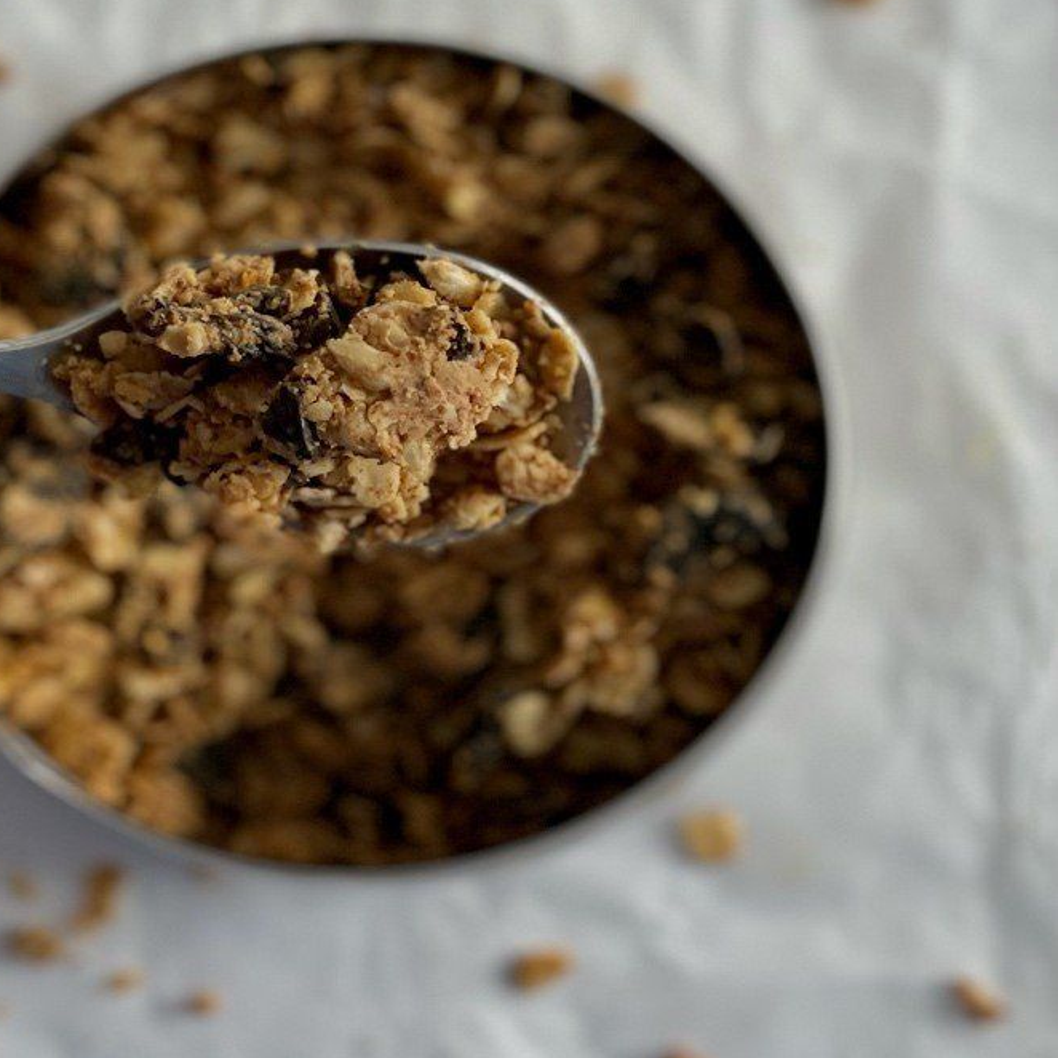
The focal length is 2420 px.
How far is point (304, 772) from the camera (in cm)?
35.0
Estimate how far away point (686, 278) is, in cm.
34.2
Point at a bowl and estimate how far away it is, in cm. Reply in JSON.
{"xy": [472, 857], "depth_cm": 33.1}
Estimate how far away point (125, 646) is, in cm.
34.5
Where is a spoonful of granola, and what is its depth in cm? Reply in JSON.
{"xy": [344, 392], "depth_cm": 26.3}
